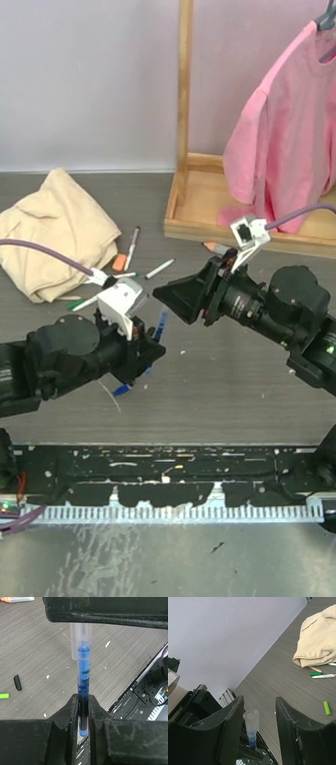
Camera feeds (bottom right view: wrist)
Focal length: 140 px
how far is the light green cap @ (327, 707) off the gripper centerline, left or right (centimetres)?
19.7 cm to the right
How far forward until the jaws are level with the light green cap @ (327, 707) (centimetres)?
12.0 cm
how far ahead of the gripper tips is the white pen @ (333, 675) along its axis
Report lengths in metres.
0.222 m
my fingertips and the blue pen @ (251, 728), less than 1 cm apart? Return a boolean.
false
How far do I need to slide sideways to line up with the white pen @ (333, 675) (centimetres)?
23.8 cm to the right
